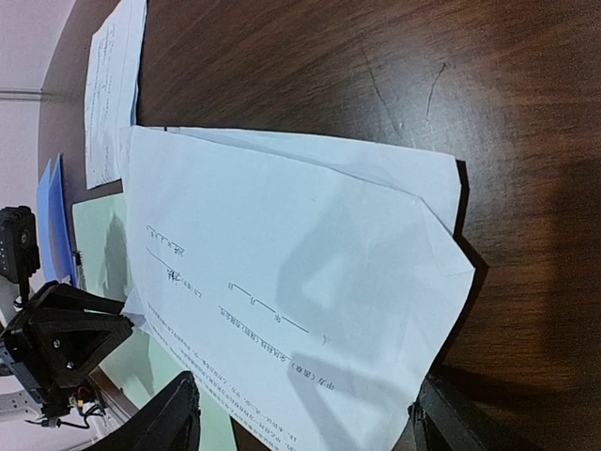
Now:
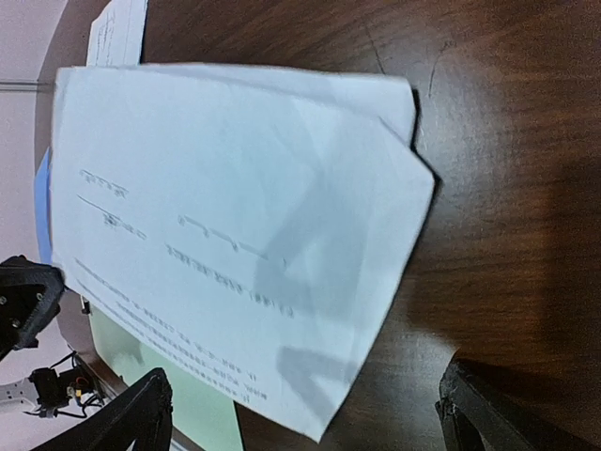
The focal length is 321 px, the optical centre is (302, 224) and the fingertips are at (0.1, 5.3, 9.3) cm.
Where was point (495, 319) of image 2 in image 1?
[490, 352]
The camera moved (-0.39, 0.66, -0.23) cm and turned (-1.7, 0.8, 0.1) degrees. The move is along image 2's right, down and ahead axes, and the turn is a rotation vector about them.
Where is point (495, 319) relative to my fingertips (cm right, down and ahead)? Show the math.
In image 1: (490, 352)
Lens distortion: too large to triangulate
Depth ≈ 8.5 cm
Right of the camera ≈ 6.0 cm
Down from the camera ≈ 3.0 cm
From the fingertips = (right, down, depth) − fingertips = (6.0, 3.0, 8.5) − (0.1, 5.3, 9.3) = (5.9, -2.3, -0.8) cm
Between the fingers? no
